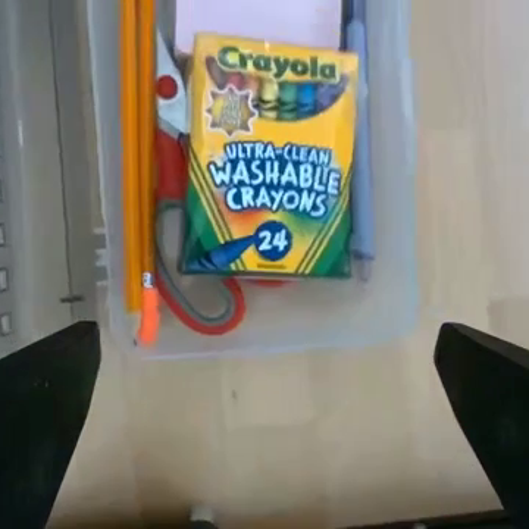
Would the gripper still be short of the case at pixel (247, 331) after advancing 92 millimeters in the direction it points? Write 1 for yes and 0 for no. 1
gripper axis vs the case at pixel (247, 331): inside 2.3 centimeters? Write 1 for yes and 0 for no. 0
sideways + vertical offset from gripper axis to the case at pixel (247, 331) 2 millimeters right; 55 millimeters down
